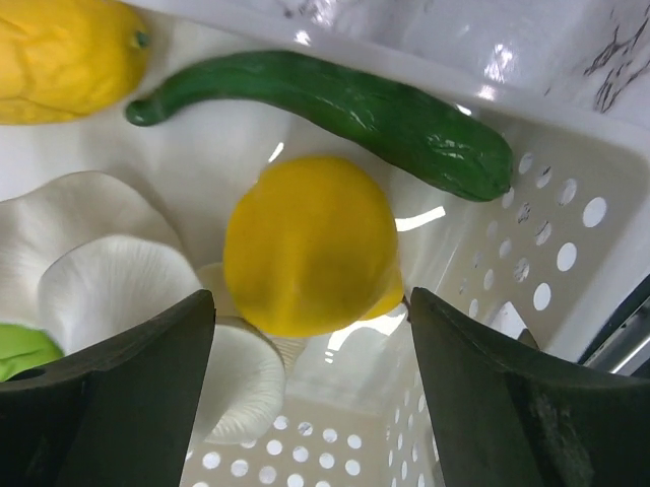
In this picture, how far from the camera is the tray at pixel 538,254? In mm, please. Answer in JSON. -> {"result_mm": 129}
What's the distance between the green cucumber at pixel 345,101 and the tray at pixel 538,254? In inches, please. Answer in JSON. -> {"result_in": 3.2}
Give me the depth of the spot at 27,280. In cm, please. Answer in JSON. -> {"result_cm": 15.8}
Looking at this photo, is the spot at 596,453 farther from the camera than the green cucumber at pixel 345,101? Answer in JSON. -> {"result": false}
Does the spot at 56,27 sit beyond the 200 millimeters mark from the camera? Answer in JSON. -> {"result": false}
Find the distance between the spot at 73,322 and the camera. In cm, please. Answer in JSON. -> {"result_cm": 14.2}
